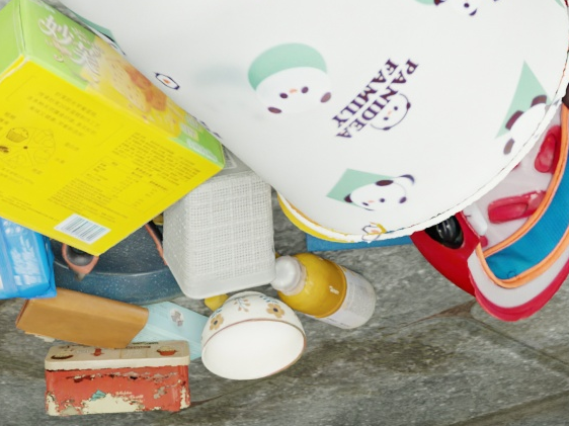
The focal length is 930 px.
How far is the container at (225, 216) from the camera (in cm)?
84.5
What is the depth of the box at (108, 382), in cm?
109.2
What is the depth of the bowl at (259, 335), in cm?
100.9
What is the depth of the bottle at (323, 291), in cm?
104.7
